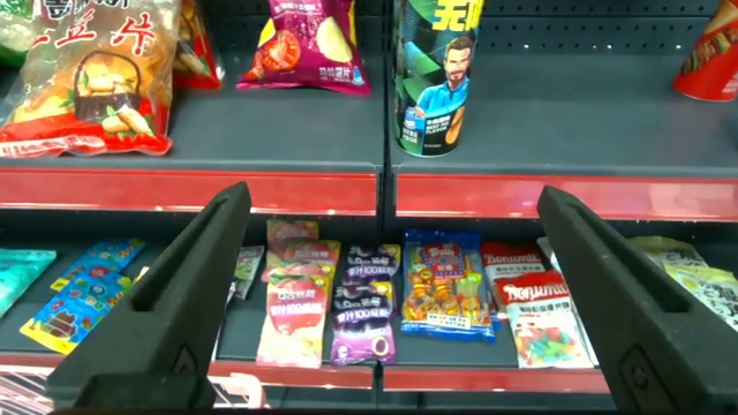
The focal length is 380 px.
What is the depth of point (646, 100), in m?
0.45
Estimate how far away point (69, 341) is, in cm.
72.3
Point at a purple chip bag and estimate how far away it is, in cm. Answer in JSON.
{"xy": [362, 307], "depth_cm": 70.5}
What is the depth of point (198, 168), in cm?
36.0
